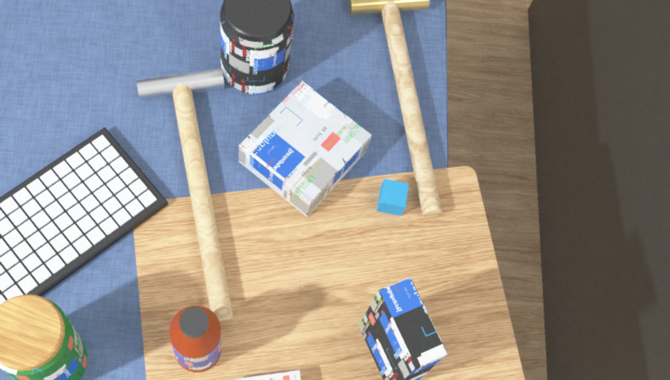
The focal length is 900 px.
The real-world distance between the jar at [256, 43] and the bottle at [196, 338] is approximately 35.9 centimetres.
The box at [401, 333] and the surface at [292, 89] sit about 41.4 centimetres from each other.
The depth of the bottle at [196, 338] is 94.2 centimetres.
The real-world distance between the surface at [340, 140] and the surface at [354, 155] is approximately 2.6 centimetres.
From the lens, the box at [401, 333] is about 92.5 centimetres away.
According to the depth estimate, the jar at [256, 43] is 107.5 centimetres from the camera.
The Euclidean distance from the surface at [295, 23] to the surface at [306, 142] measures 21.1 centimetres.
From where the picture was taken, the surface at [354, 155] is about 112.2 centimetres away.
